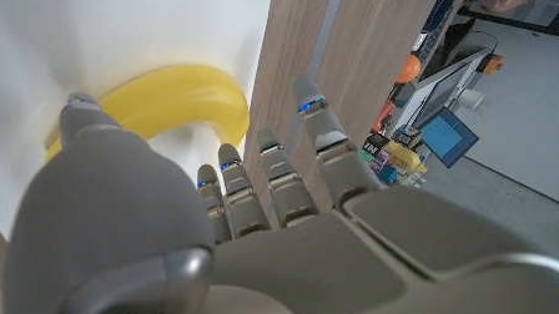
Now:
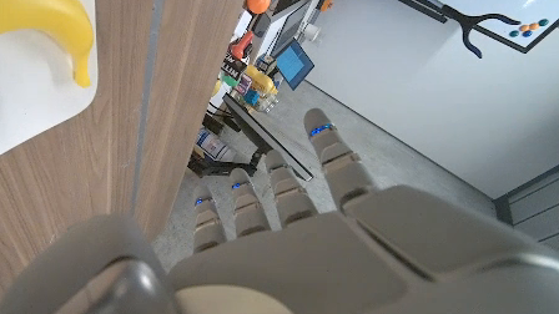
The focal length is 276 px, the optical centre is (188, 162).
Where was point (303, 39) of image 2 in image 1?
[457, 106]
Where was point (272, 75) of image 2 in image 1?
[415, 149]
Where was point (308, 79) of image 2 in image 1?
[469, 154]
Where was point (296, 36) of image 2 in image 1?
[447, 104]
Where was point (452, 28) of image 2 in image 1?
out of view
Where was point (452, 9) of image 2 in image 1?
out of view
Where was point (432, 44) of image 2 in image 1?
out of view
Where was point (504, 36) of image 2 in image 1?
out of view
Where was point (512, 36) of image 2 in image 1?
out of view
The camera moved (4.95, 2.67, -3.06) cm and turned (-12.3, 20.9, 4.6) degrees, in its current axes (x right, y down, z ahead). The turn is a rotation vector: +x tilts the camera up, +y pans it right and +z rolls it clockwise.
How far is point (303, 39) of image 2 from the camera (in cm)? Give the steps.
In image 1: (457, 106)
Lens distortion: small, but non-square pixels can throw off triangulation
Estimated depth ~ 220.7 cm
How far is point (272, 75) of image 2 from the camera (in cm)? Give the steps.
In image 1: (415, 149)
Lens distortion: small, but non-square pixels can throw off triangulation
Estimated depth ~ 196.0 cm
